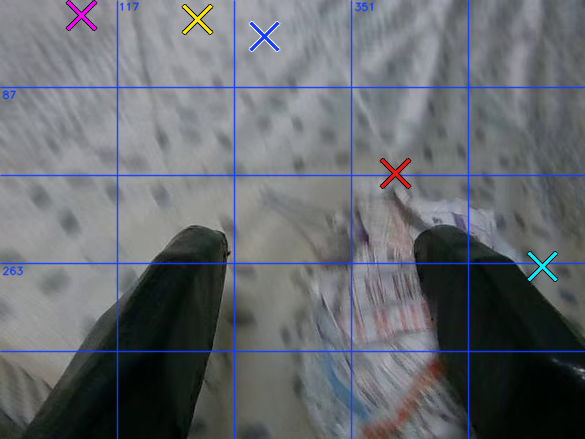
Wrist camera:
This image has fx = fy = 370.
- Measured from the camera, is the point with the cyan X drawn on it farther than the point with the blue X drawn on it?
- Nope
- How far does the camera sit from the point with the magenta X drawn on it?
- About 15.5 centimeters
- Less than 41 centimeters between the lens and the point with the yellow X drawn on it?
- Yep
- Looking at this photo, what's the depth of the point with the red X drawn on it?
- About 15.2 centimeters
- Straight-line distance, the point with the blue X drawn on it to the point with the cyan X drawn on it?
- About 15.8 centimeters
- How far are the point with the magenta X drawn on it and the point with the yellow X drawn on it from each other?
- About 4.8 centimeters
